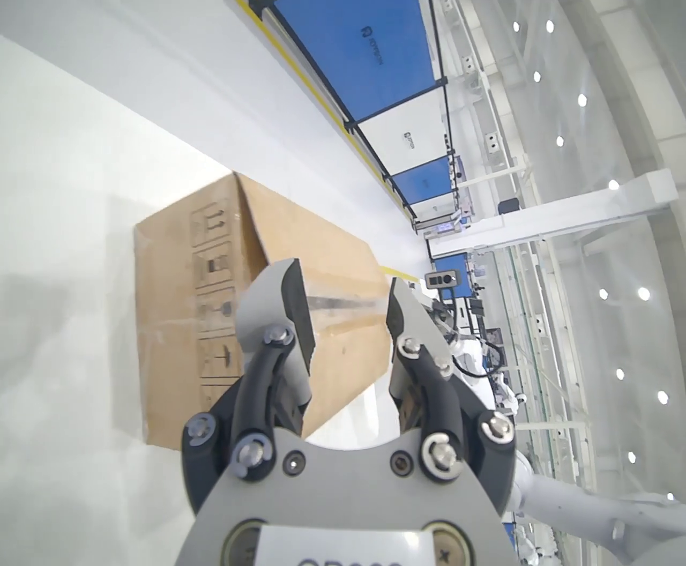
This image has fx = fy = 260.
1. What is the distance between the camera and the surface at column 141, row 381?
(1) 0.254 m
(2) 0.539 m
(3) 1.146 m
1
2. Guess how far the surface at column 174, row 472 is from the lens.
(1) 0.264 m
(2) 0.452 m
1
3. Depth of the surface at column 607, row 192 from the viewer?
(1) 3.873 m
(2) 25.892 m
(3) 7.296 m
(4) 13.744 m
1
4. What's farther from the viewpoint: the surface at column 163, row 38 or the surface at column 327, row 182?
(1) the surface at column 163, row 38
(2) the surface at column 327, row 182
2
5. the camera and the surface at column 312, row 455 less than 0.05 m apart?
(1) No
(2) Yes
1
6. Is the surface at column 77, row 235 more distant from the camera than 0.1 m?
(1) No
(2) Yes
2
